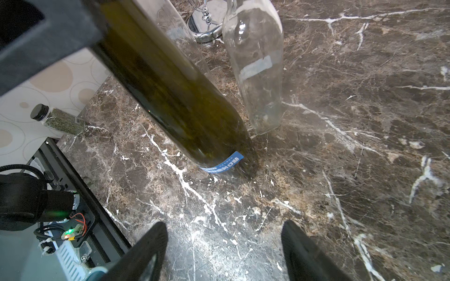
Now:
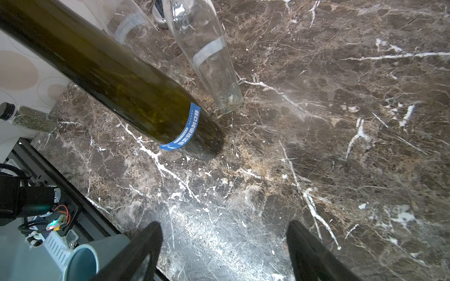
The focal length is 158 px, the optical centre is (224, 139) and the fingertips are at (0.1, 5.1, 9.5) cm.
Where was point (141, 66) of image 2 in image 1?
[194, 76]
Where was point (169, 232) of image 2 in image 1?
[190, 262]
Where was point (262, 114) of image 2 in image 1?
[302, 139]
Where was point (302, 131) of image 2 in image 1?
[352, 164]
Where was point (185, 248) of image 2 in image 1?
out of view
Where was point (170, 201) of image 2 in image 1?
[193, 226]
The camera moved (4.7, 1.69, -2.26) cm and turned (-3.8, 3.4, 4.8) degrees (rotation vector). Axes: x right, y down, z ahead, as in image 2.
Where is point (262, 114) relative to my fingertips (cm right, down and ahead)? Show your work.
In image 1: (302, 139)
Lens distortion: small
Without the rotation = (302, 139) rotated by (3.8, -3.4, -4.8) degrees = (290, 123)
Parallax in x = 290 - 262 = 28 px
Pixels from centre = 290 - 224 = 66 px
Depth = (focal length · move right - pixels from centre · move ahead) / parallax = (158 · 4.7 - 66 · (-2.26)) / 28 = (742.6 - (-149.16)) / 28 = 891.76 / 28 = 31.8 cm
Right of the camera ≈ 7.7 cm
Down from the camera ≈ -4.8 cm
Offset = (right, down, depth) - fingertips = (7.7, -4.8, 31.8) - (0.1, 5.1, 9.5) = (7.6, -9.9, 22.3) cm
Would closing now pinch that exact spot? no
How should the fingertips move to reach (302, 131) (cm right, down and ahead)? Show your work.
In image 1: (352, 164)
Lens distortion: small
Without the rotation = (352, 164) rotated by (3.8, -3.4, -4.8) degrees = (338, 143)
Parallax in x = 338 - 302 = 36 px
Pixels from centre = 338 - 224 = 114 px
Depth = (focal length · move right - pixels from centre · move ahead) / parallax = (158 · 4.7 - 114 · (-2.26)) / 36 = (742.6 - (-257.64)) / 36 = 1000.24 / 36 = 27.8 cm
Right of the camera ≈ 13.9 cm
Down from the camera ≈ -1.3 cm
Offset = (right, down, depth) - fingertips = (13.9, -1.3, 27.8) - (0.1, 5.1, 9.5) = (13.8, -6.4, 18.3) cm
Would closing now pinch that exact spot? no
